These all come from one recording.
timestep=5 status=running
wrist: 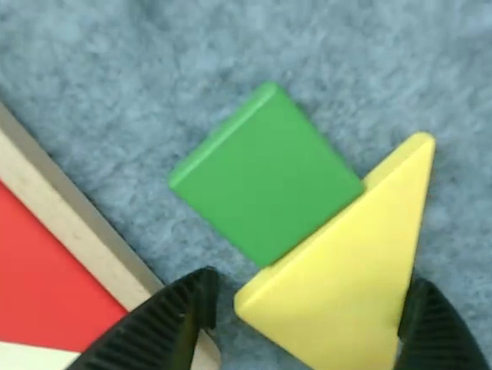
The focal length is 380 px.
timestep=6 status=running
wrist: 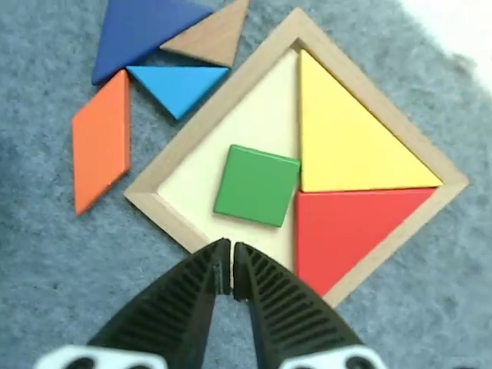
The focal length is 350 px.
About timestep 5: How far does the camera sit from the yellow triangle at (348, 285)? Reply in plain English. The distance between the lens and the yellow triangle at (348, 285) is 10.5 cm.
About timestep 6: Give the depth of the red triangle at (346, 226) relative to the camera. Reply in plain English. Along the camera's viewing axis, the red triangle at (346, 226) is 17.2 cm out.
